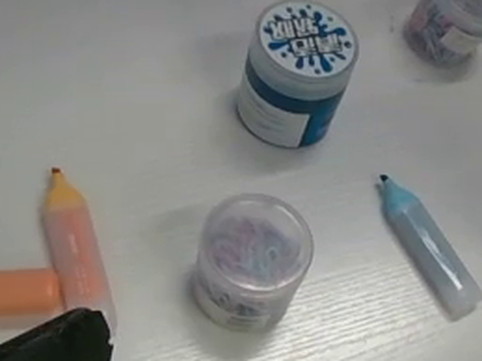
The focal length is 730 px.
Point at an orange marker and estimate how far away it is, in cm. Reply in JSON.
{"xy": [69, 227], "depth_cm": 39.0}
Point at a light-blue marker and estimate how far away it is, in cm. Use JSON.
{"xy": [445, 274], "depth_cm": 45.0}
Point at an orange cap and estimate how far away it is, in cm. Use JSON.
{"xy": [2, 293], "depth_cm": 36.0}
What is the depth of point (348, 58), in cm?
43.3
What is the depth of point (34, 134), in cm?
42.5
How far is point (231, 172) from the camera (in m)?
0.45
